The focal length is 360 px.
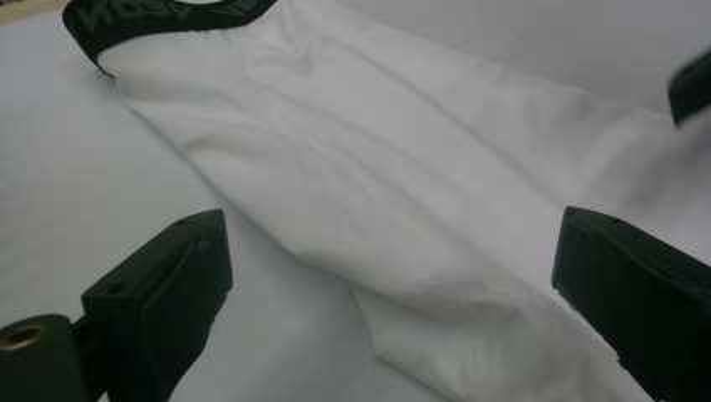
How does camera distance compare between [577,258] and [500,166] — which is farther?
[500,166]

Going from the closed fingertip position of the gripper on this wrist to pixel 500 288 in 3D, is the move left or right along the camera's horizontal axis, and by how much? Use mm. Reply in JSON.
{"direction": "right", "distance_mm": 44}

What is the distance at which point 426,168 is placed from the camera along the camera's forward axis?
0.188 m

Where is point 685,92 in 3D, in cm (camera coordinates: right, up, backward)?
(12.9, 4.2, -14.1)

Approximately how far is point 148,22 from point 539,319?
0.973 feet

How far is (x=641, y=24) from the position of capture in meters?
0.284

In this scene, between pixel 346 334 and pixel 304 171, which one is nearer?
pixel 346 334

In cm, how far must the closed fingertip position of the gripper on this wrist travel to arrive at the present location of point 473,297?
4.8

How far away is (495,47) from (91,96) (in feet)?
0.890

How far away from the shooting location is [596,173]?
187 millimetres

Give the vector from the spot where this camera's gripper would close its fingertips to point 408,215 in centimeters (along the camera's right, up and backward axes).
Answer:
(1.4, 0.0, -5.7)

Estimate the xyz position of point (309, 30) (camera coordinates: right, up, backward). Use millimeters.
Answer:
(-34, 128, -273)

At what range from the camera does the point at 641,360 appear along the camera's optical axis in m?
0.073

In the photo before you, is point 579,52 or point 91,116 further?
point 579,52

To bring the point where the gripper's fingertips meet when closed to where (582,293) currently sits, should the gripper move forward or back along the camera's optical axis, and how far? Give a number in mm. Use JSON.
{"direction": "back", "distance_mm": 25}

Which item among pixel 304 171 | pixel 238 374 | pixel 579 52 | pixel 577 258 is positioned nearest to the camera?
pixel 577 258

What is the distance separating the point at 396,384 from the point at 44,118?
0.792 feet

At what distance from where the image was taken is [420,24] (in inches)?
11.07

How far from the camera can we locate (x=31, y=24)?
0.916 ft

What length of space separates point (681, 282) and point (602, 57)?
25.1cm

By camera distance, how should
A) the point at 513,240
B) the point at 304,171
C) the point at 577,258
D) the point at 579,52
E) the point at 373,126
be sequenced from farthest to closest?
the point at 579,52, the point at 373,126, the point at 304,171, the point at 513,240, the point at 577,258

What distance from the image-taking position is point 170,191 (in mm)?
178

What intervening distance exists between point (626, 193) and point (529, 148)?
0.166 ft

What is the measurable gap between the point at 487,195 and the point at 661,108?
0.142 m

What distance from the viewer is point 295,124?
0.682ft

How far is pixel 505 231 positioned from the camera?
6.47 inches

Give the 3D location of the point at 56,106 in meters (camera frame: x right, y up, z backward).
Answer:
(-0.180, 0.057, -0.217)
